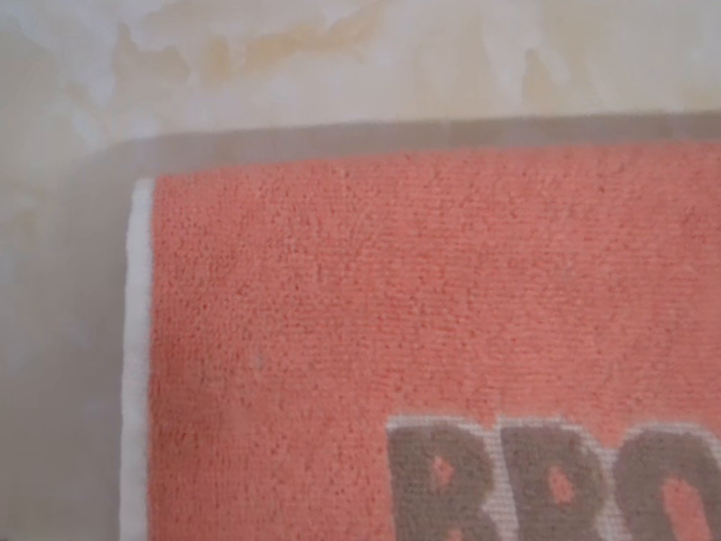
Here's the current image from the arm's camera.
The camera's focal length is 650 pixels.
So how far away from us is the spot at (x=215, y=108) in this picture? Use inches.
6.7in from the camera.
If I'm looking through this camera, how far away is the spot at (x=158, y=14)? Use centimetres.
The camera is 16.9cm from the spot at (x=158, y=14).
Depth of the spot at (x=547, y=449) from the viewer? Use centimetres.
It's about 16.5cm away.
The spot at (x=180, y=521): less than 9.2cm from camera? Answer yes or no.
no
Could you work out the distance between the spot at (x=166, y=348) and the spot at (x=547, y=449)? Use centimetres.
They're about 8.7cm apart.
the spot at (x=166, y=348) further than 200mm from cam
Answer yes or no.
no
